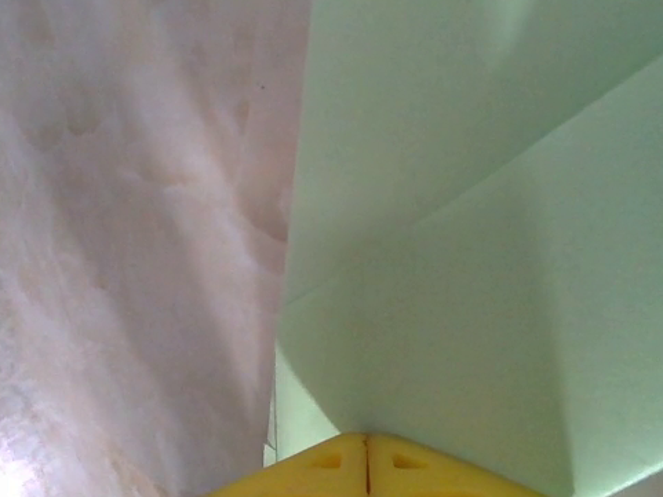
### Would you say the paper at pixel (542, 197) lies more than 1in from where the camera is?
yes

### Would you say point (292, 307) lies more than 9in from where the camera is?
no

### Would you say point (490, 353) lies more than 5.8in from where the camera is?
no

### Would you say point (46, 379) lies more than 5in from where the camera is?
yes

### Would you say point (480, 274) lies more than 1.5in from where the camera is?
yes

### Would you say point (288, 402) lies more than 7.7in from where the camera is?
no

